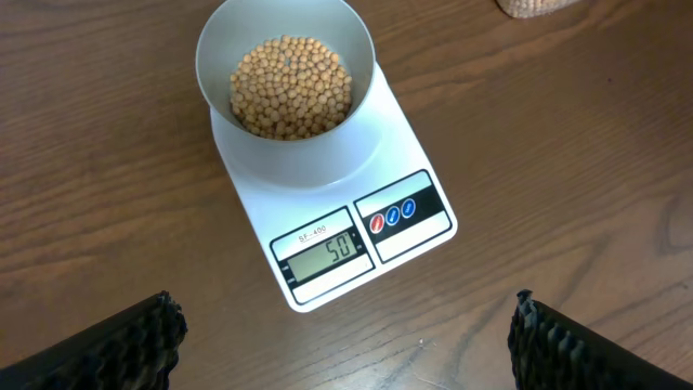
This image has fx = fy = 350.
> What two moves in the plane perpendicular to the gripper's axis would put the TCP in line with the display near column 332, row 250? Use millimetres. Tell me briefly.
Move the gripper 12 mm left and 90 mm down.
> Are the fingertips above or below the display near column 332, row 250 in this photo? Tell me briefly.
The fingertips appear below the display near column 332, row 250 in the photo.
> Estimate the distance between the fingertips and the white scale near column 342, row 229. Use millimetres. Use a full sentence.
From the fingertips, the distance to the white scale near column 342, row 229 comes to 186 mm.
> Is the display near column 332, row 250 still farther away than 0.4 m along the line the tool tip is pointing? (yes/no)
no
